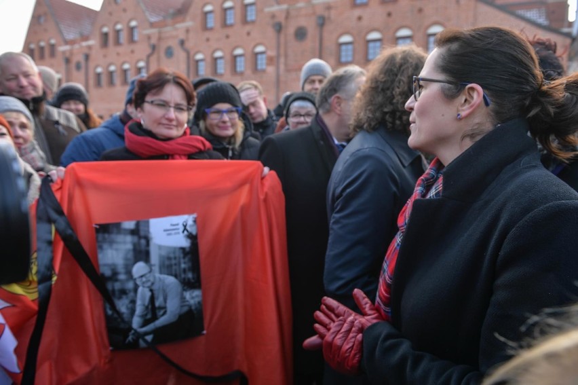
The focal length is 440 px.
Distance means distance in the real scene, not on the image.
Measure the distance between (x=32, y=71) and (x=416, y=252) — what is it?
3.82 metres

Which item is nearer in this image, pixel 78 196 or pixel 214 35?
pixel 78 196

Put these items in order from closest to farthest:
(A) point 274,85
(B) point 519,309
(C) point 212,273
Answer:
1. (B) point 519,309
2. (C) point 212,273
3. (A) point 274,85

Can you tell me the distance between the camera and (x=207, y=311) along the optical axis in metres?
2.67

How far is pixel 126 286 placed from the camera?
2.51 m

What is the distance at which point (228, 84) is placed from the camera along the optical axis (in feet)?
12.7

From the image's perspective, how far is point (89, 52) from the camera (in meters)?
35.2

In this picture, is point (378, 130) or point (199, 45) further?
point (199, 45)

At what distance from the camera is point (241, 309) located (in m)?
2.76

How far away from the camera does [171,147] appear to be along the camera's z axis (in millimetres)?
2945

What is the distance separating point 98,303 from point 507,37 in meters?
2.36

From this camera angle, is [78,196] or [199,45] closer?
[78,196]

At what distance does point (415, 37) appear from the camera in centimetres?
2294

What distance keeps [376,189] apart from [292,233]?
994mm

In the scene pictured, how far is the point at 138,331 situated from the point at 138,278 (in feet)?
0.98

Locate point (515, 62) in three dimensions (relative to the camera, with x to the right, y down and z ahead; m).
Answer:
(0.79, -0.45, 1.55)

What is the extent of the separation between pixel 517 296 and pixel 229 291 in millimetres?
1853

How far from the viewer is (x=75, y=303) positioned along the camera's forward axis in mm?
2438

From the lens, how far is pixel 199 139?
3117mm

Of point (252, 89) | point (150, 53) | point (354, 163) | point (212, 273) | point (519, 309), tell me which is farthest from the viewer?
point (150, 53)

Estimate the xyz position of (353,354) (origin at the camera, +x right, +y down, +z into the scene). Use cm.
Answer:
(25, 63, 171)

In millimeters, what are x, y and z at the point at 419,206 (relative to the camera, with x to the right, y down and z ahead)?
(463, 50, 1570)

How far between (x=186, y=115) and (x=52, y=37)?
134ft
